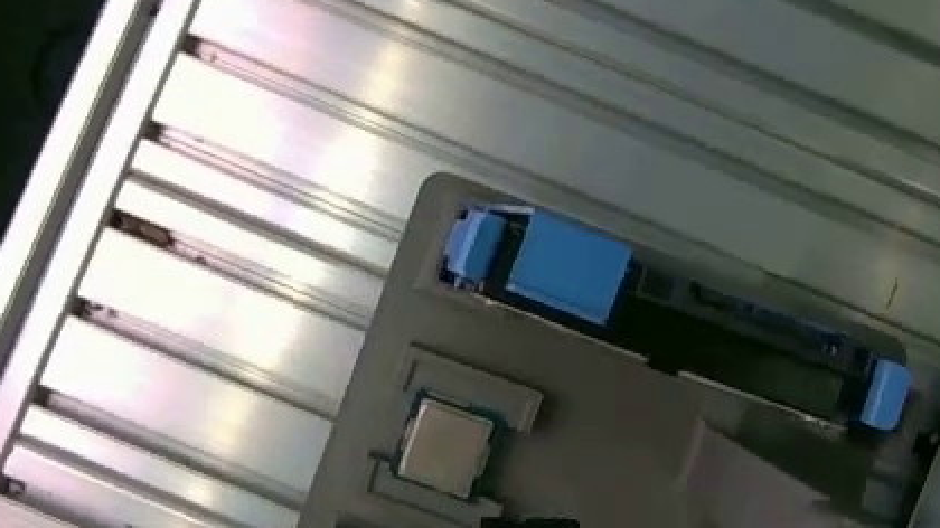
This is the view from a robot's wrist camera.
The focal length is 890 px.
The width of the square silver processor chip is 34 millimetres.
